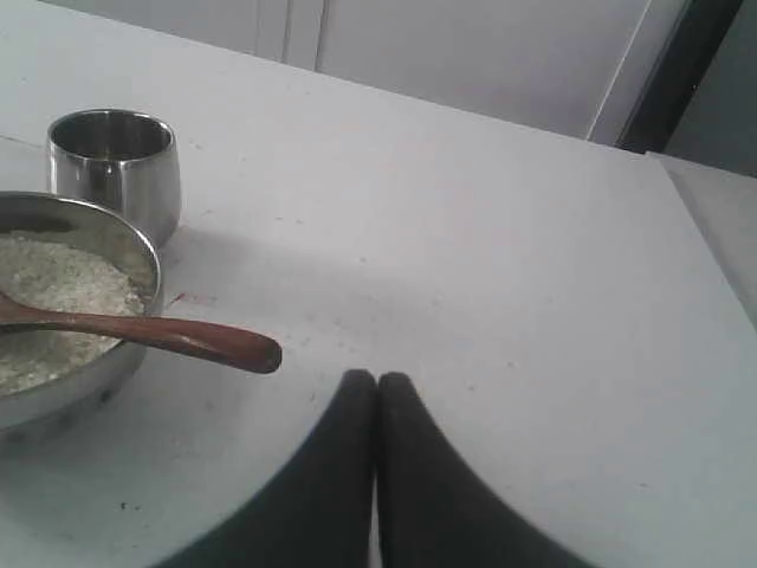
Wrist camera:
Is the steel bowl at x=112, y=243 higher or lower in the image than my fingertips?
higher
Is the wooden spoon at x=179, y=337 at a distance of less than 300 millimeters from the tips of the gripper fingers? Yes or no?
yes
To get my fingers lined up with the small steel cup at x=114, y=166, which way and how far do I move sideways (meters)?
left: 0.149 meters
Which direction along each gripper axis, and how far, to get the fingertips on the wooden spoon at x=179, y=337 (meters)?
left: 0.079 meters, down: 0.043 meters and forward: 0.113 meters
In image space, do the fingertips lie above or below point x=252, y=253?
below
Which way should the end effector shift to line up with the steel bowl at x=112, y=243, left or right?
left
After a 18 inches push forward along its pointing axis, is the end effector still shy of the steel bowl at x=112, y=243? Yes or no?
no
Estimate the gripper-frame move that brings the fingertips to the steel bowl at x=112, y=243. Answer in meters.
left: 0.137 meters, down: 0.030 meters and forward: 0.195 meters
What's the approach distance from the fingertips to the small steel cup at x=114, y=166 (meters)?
about 0.237 meters
